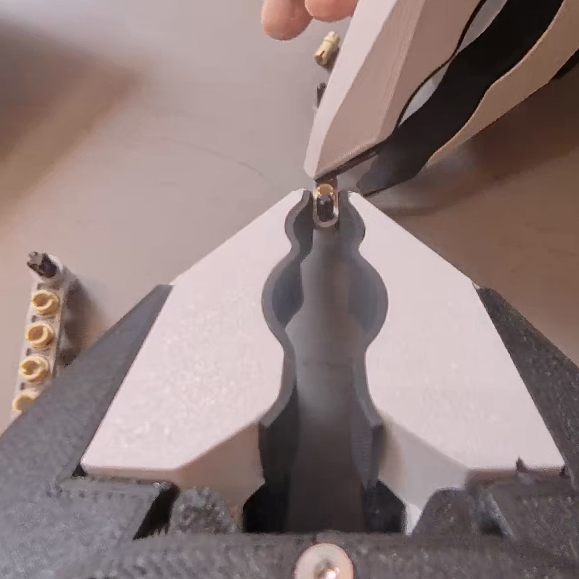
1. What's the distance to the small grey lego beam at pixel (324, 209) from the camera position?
The small grey lego beam at pixel (324, 209) sits about 0.146 metres away.
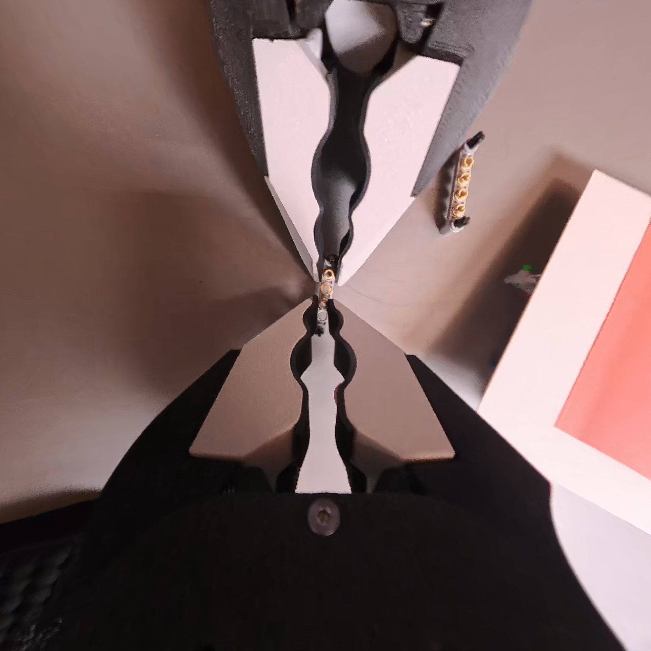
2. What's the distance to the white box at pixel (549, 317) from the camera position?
The white box at pixel (549, 317) sits about 0.137 metres away.
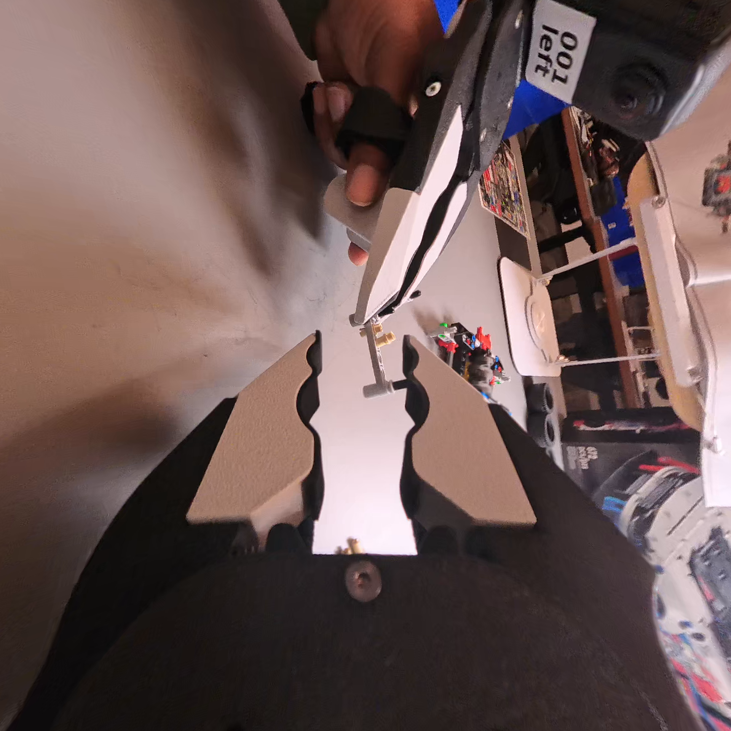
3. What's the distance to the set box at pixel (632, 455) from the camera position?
The set box at pixel (632, 455) sits about 0.430 metres away.
